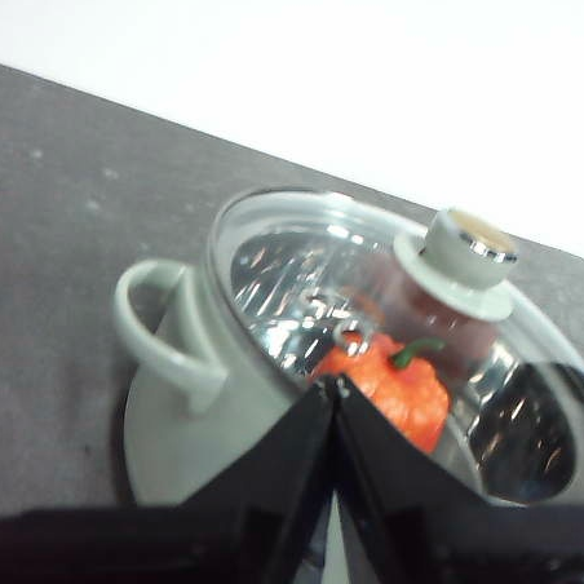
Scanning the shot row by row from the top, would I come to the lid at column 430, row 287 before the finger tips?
yes
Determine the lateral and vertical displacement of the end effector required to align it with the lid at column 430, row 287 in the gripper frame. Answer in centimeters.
right by 4.7 cm / down by 3.2 cm
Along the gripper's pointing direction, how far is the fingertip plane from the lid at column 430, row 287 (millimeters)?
about 144 mm
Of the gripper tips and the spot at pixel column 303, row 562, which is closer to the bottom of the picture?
the spot at pixel column 303, row 562
